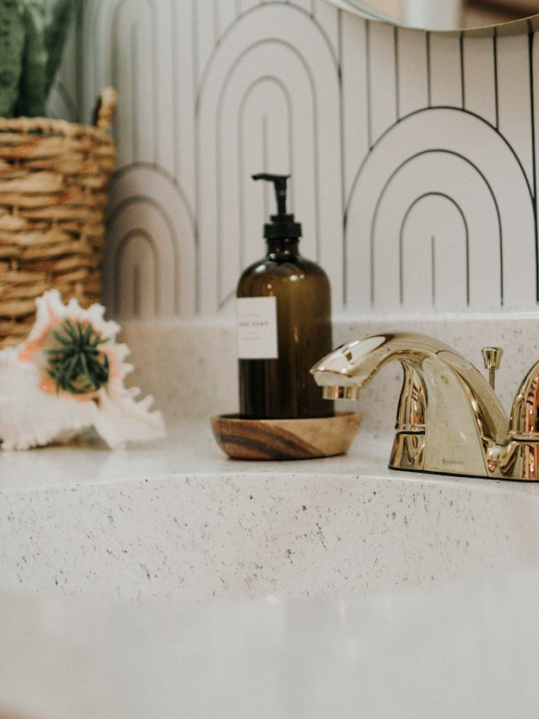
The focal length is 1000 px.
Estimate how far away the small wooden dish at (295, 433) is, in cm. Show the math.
Opposite edges: (213, 435), (357, 433)
Actual size: about 11.0 cm
Apparent size = sqrt((357 - 213)^2 + (435 - 433)^2) = 144 px
Depth = focal length * actual size / apparent size = 1000 * 11.0 / 144 = 76.4 cm
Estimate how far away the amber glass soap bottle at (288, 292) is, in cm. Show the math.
Opposite edges: (280, 174), (285, 418)
Actual size: about 19.4 cm
Apparent size = sqrt((285 - 280)^2 + (418 - 174)^2) = 244 px
Depth = focal length * actual size / apparent size = 1000 * 19.4 / 244 = 79.5 cm
